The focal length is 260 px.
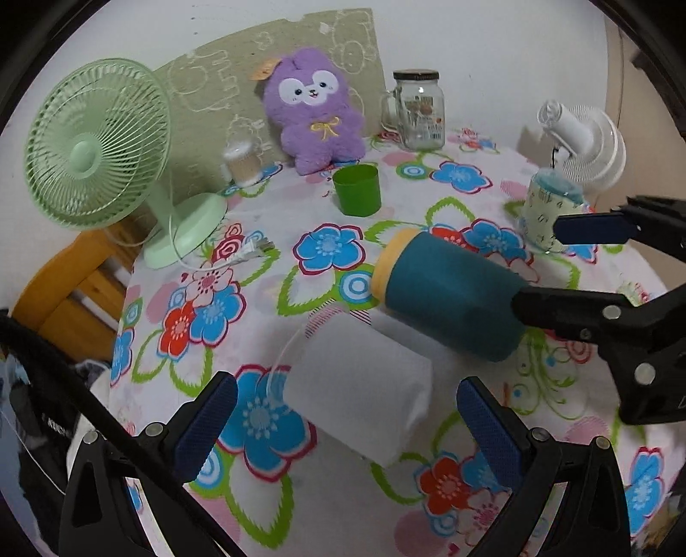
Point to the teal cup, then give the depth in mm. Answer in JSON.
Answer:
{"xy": [450, 300], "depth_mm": 157}

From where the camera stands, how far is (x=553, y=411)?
0.444 feet

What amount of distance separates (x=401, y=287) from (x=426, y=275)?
19mm

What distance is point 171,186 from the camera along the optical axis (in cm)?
31.4

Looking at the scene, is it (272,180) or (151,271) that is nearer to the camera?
(151,271)

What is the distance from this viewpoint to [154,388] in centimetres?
21.0

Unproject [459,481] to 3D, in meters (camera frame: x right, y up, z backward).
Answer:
(0.074, -0.118, -0.128)

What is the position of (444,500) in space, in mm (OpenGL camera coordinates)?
(63, -129, -123)

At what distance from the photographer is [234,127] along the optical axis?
36.5 centimetres

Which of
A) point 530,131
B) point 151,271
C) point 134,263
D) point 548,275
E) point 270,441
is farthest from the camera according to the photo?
point 530,131

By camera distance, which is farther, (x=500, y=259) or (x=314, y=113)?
(x=314, y=113)

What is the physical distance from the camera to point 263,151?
0.42 m

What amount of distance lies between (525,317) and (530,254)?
174 mm

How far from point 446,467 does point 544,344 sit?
123 millimetres

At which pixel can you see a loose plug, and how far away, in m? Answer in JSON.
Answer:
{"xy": [253, 251], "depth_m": 0.274}

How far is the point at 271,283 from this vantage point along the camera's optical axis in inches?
10.23

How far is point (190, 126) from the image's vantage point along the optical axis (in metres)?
0.33

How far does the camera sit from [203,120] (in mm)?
330

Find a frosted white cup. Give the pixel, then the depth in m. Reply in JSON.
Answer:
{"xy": [360, 394], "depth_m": 0.120}

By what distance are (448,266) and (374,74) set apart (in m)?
0.46
